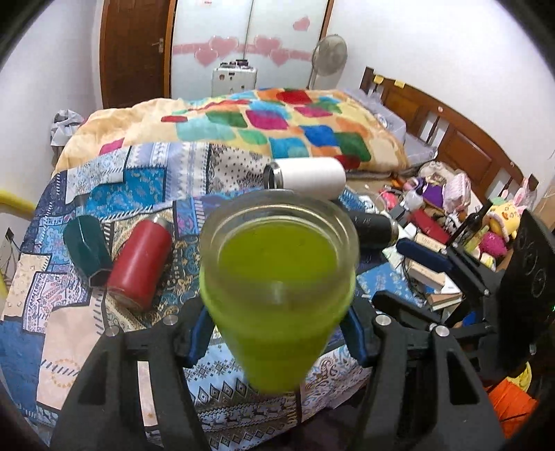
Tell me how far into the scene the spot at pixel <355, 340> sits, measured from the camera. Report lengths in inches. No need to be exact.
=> Around 3 inches.
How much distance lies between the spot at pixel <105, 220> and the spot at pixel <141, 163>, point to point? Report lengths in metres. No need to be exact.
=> Around 0.20 metres.
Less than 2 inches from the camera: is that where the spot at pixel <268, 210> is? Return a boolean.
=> False
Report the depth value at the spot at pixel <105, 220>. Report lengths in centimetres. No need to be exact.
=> Around 30 centimetres.
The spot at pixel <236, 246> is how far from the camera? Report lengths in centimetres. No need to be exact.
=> Around 8 centimetres.
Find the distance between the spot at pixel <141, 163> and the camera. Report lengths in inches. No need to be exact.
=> Around 17 inches.
